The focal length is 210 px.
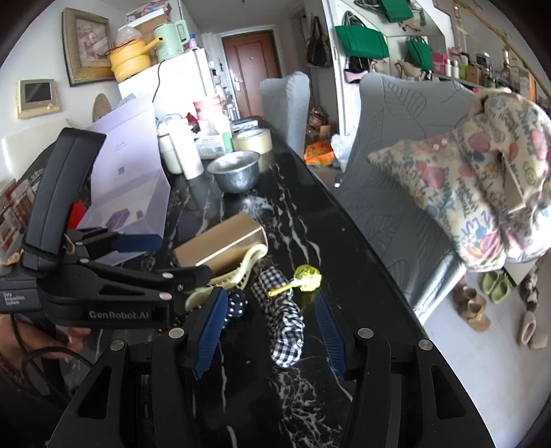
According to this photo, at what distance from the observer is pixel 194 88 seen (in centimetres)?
86.0

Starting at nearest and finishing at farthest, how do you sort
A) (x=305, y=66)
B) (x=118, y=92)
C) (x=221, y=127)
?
1. (x=221, y=127)
2. (x=118, y=92)
3. (x=305, y=66)

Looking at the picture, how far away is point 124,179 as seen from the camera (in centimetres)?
41.6

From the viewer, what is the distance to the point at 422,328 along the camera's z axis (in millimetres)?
152

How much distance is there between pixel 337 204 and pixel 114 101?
52.24 inches

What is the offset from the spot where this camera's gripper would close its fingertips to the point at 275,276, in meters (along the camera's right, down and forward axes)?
(0.003, 0.002, 0.067)

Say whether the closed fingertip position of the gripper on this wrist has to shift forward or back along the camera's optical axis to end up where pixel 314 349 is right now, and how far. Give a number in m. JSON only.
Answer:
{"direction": "forward", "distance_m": 0.034}

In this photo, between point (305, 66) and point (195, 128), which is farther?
point (305, 66)

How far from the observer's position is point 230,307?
0.609ft

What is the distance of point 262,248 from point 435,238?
0.276m

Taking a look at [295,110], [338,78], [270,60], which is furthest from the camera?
[270,60]

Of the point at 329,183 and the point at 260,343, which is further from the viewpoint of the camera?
the point at 329,183

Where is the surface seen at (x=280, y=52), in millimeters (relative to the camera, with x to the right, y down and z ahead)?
(162, -3085, 2600)

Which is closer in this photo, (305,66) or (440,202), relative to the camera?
(440,202)

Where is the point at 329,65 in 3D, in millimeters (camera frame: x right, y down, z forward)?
(573, -1660, 1530)

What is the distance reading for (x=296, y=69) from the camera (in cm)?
244.5

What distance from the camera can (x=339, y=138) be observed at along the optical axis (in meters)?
1.769

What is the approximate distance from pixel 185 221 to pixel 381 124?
45.6 centimetres

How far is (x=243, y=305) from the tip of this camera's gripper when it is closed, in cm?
7.4

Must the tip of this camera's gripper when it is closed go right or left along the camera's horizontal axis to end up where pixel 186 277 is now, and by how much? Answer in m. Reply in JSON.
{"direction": "left", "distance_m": 0.062}

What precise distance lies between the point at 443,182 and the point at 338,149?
1788 millimetres

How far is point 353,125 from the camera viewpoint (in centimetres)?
177.2

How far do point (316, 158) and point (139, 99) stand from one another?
1714 millimetres

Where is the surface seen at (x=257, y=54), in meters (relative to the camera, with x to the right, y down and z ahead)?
(-0.232, -3.196, 2.738)

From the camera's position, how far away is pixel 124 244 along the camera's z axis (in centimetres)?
17.5

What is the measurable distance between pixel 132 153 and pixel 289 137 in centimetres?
46.0

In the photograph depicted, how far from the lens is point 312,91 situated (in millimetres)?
2531
